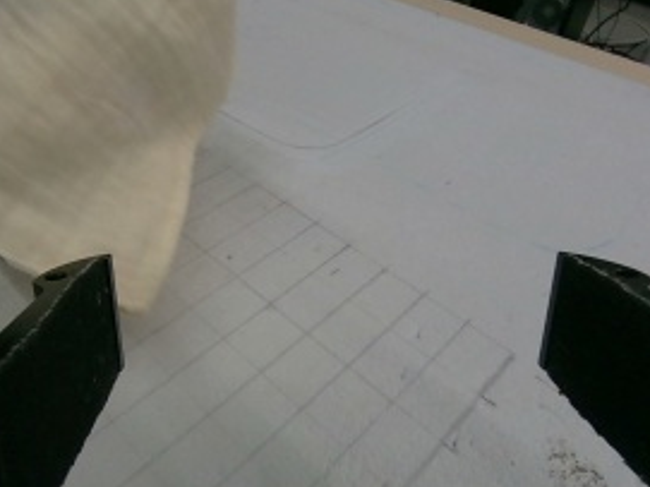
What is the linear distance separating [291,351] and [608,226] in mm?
164

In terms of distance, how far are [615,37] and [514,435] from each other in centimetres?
211.3

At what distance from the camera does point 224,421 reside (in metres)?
0.162

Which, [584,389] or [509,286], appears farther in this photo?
[509,286]

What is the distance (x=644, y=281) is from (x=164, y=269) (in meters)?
0.156

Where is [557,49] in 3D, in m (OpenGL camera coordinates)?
(0.174, 0.147, -0.416)

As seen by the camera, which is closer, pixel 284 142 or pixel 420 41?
pixel 284 142

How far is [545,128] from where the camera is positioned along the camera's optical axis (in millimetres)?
313

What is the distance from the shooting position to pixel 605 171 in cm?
28.7

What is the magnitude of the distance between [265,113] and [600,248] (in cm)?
18.4

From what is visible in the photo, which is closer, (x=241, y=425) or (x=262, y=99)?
(x=241, y=425)

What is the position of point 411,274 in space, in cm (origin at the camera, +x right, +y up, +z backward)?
(3.5, -1.3, -21.8)

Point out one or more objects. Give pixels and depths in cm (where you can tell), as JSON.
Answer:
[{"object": "cloth", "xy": [29, 128]}, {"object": "gridded mat", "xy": [308, 370], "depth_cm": 17.9}]

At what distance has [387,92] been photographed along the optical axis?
1.088ft

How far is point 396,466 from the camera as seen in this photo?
158mm

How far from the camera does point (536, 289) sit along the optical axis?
0.219 metres

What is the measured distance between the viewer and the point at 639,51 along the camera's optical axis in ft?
5.966

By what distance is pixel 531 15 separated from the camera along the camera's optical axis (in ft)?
5.218
